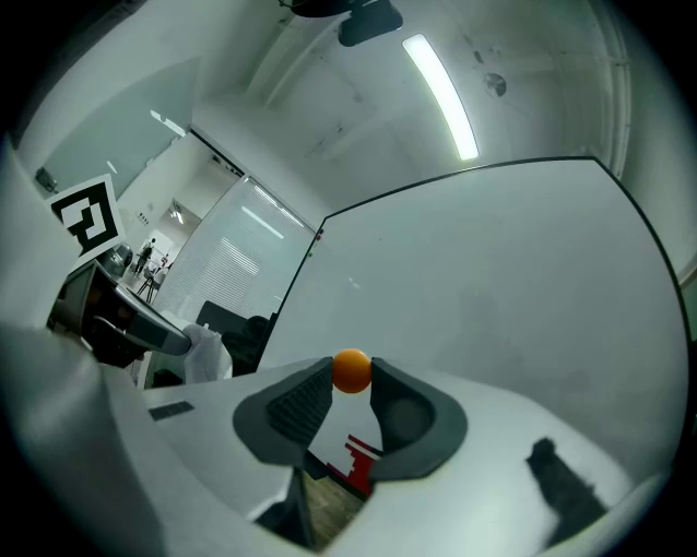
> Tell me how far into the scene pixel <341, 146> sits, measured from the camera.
2164 millimeters
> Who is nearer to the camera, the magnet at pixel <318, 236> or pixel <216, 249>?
the magnet at pixel <318, 236>
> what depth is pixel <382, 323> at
355 millimeters
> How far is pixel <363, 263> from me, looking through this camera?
503 millimeters
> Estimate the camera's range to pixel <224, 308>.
1392 millimeters
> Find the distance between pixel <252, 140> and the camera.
1677 millimeters
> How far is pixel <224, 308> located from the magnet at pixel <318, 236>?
1310 millimeters
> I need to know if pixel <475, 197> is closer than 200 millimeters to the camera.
no
